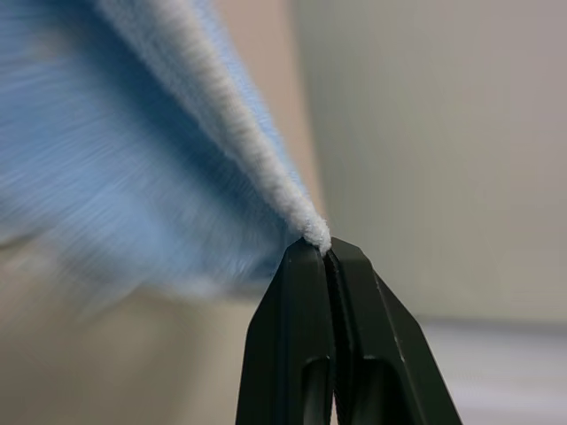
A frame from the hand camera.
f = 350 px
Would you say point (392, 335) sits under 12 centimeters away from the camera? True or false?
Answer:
True
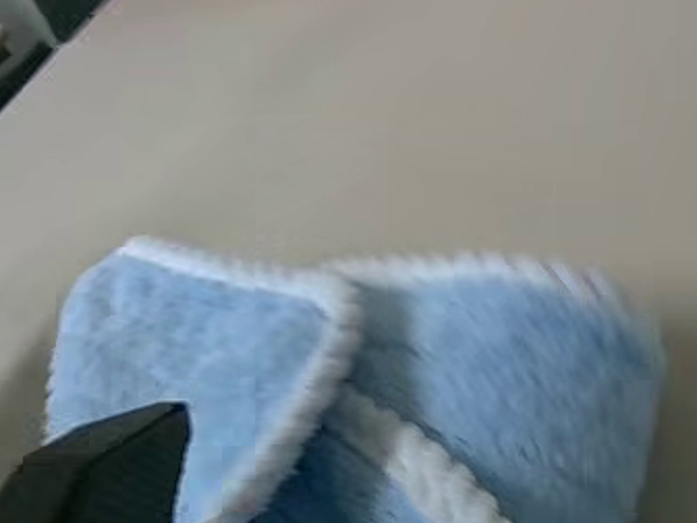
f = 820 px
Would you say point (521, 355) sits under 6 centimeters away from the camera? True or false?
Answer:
False
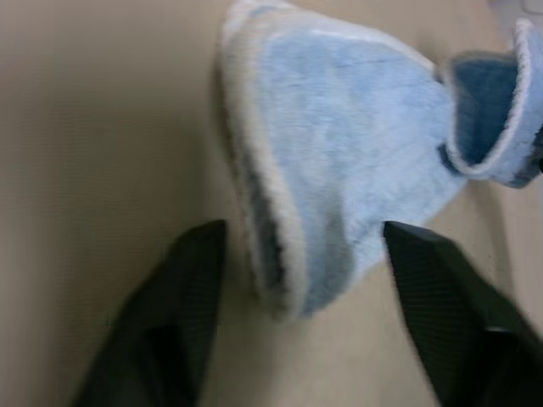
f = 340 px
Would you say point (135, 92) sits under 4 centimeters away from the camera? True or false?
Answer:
False
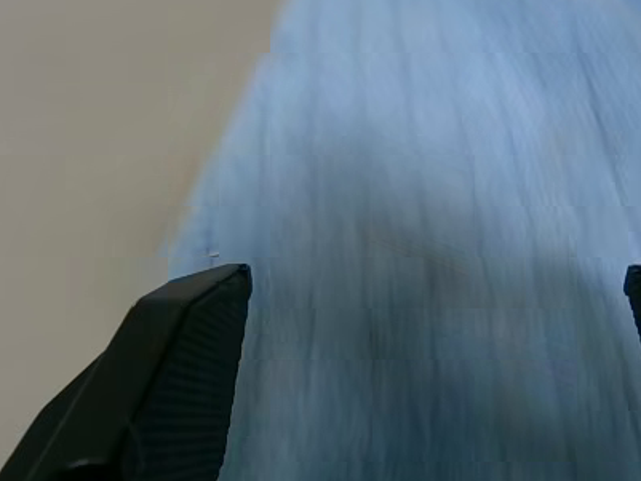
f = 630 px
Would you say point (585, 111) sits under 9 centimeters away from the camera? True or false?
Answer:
False
